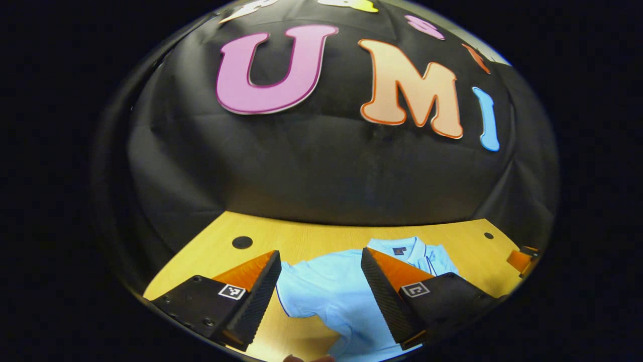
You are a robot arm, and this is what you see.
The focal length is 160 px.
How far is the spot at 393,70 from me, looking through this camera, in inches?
Approx. 9.9 inches

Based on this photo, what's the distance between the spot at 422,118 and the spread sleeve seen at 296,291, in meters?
Approx. 0.482 meters

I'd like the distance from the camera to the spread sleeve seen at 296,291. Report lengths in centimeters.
Approx. 21.4 centimeters

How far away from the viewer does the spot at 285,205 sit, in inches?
Approx. 16.9 inches

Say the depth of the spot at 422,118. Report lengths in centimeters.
Approx. 29.2 centimeters

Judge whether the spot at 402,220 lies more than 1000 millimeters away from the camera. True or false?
False

